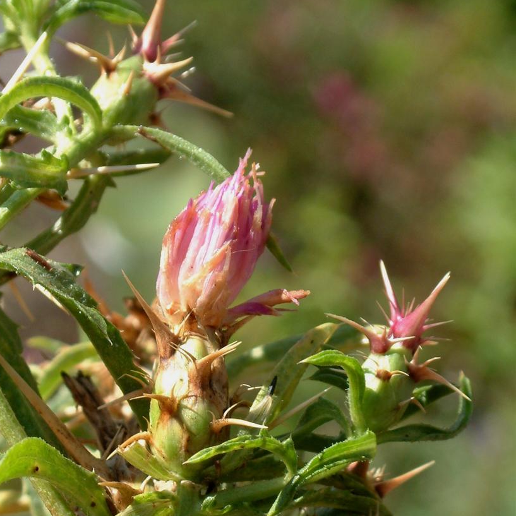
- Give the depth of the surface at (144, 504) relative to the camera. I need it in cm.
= 10.7
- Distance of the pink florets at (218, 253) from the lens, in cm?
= 10.9
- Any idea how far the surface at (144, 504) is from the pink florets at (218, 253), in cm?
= 2.1
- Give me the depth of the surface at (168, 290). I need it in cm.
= 11.3
